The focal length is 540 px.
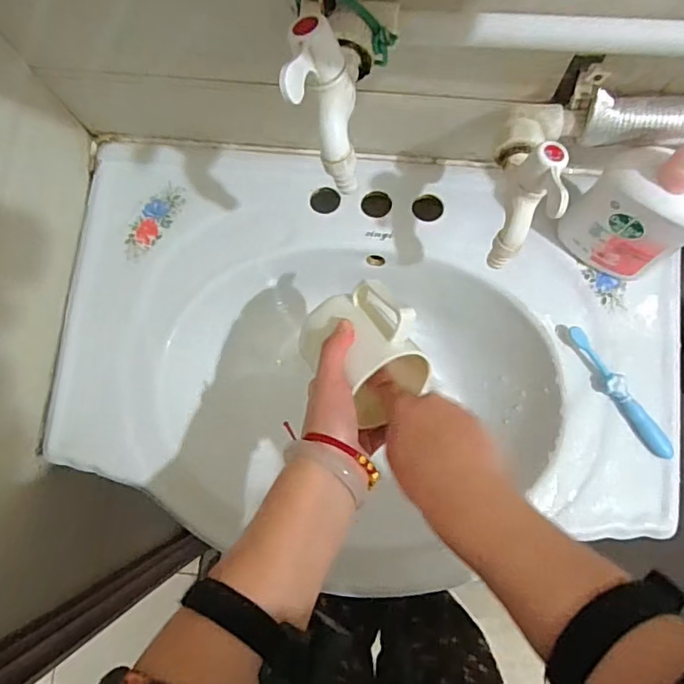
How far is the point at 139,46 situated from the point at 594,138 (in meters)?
0.369

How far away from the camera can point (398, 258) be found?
0.560 meters

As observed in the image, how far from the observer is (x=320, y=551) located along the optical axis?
361mm

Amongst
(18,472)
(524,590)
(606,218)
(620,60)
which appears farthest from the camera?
(18,472)

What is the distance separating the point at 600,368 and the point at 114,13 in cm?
50.6

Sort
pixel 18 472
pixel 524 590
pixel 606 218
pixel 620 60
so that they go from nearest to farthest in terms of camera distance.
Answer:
pixel 524 590 → pixel 620 60 → pixel 606 218 → pixel 18 472

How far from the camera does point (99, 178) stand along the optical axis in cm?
58.1

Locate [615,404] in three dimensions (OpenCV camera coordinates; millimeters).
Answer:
(256, 59, 506)

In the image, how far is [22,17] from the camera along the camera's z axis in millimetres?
412

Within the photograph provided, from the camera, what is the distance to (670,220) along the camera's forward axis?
432 mm

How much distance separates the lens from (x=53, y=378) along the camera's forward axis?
1.828ft

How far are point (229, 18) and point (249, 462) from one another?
40.5 centimetres

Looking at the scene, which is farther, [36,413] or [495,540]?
[36,413]

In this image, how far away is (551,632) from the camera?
0.282 meters

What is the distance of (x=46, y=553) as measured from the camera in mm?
588

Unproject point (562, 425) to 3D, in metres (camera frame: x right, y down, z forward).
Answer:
(0.211, 0.079, 0.515)

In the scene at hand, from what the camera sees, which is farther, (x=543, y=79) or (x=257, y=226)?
(x=257, y=226)

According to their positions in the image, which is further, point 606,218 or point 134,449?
point 134,449

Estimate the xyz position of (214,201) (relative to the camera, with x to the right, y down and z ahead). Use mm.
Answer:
(-135, -149, 569)

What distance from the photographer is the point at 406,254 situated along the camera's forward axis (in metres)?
0.553

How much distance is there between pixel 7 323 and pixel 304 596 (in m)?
0.354

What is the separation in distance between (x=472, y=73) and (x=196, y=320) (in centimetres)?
34.9

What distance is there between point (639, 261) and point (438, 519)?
1.031 feet
